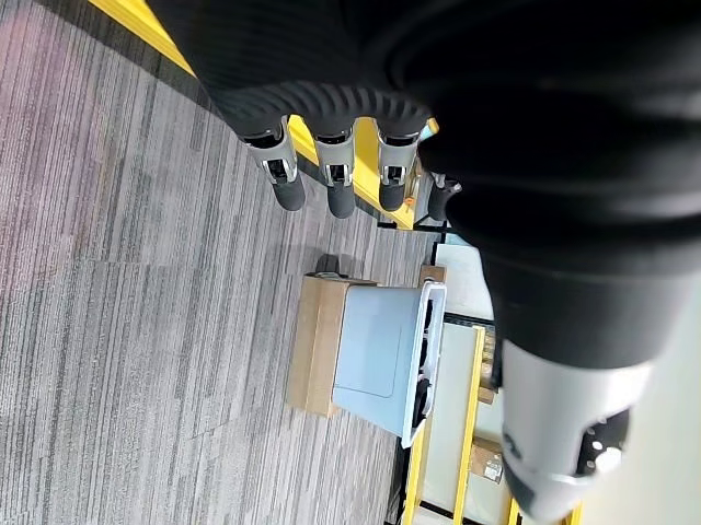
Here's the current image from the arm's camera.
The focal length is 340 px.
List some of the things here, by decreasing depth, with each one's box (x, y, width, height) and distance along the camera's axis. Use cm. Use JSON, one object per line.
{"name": "brown cardboard box", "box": [287, 276, 89, 142], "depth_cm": 106.9}
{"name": "light blue plastic bin", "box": [333, 282, 113, 165], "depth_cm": 99.1}

